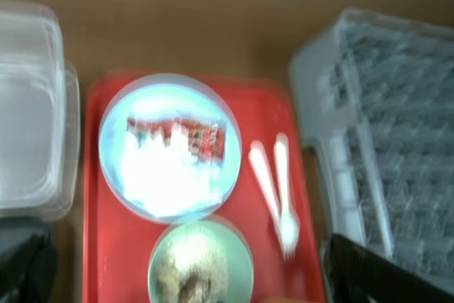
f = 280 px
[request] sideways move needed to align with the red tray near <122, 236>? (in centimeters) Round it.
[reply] About 8 centimeters to the left, I think.
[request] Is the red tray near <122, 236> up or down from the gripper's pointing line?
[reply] Go down.
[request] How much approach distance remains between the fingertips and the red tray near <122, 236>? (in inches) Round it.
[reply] Around 7 inches to go.
